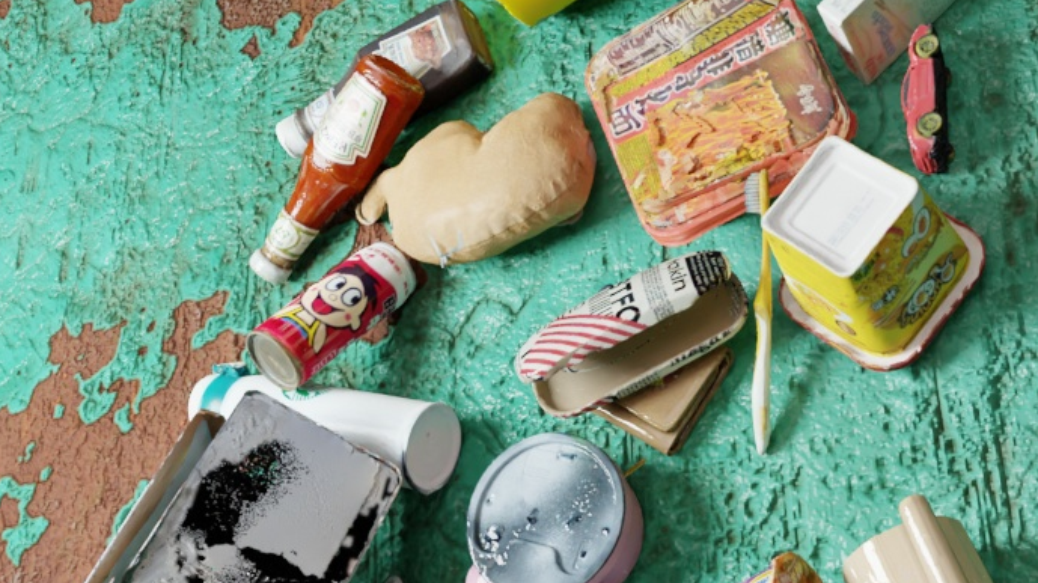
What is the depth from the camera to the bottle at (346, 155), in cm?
112.7
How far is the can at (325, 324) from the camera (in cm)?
105.5
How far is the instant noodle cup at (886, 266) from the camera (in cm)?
88.7
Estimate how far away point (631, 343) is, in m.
0.912
